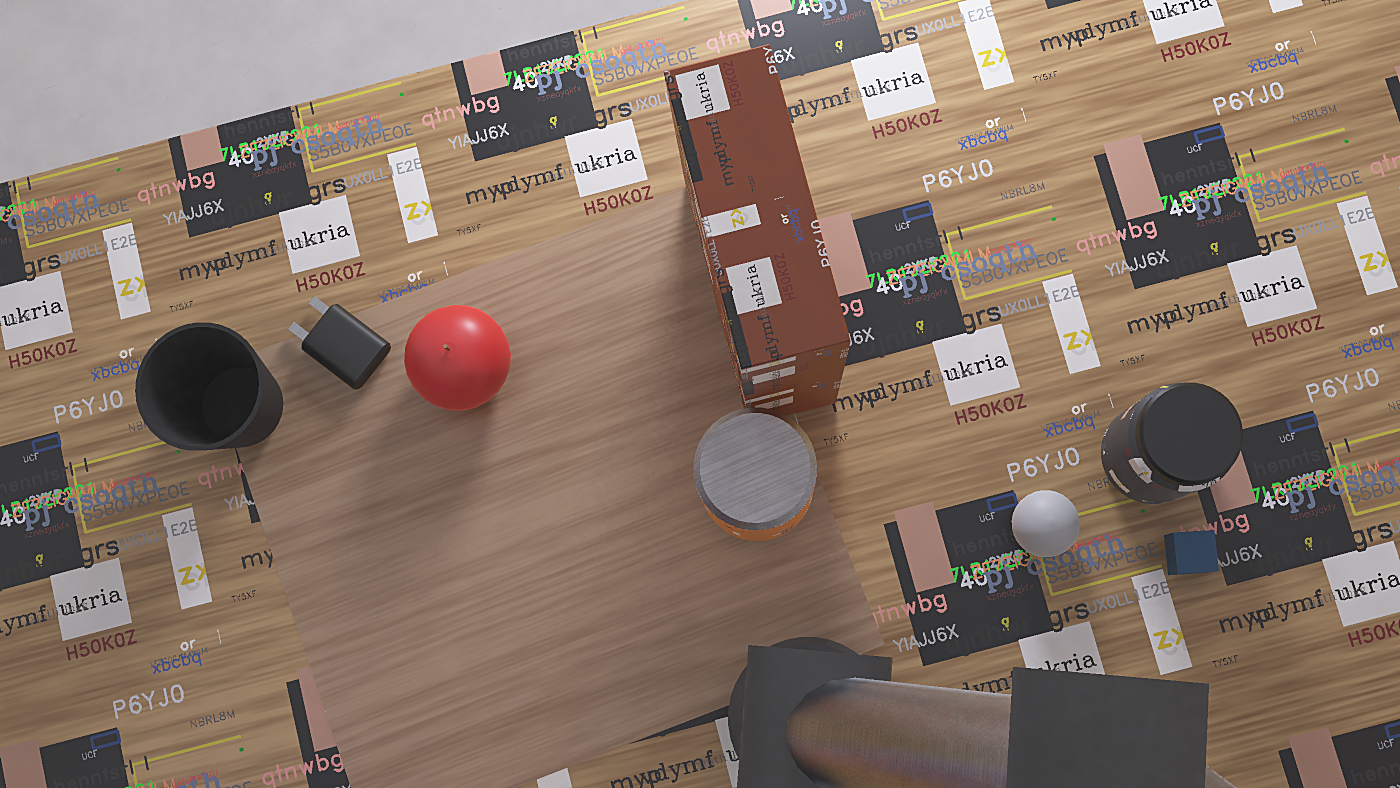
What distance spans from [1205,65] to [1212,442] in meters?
0.296

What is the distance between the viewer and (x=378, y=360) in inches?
44.22

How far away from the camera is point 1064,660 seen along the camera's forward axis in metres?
1.083

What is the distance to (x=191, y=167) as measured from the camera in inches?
45.66

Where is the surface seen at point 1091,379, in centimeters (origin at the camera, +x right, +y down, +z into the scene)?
(25.9, -1.0, 111.0)

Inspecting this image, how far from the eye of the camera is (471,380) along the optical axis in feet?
3.513

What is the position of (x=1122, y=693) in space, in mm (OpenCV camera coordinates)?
(160, 113, 636)

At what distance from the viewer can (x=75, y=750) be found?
3.618 feet

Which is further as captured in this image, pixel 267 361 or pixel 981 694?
pixel 267 361

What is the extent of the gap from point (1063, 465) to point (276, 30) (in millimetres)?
1144

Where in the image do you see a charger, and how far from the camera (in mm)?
(343,344), 1119 mm

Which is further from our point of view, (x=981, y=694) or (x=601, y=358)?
(x=601, y=358)

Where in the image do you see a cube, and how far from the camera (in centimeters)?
[1191, 552], 106.4 centimeters

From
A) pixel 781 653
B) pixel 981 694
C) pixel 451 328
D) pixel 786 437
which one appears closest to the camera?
pixel 981 694

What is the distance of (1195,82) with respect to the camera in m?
1.137

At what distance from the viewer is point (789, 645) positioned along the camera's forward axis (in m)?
1.057

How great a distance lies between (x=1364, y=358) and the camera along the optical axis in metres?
1.104

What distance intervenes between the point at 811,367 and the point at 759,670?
175 millimetres

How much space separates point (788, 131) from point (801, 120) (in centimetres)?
24.1
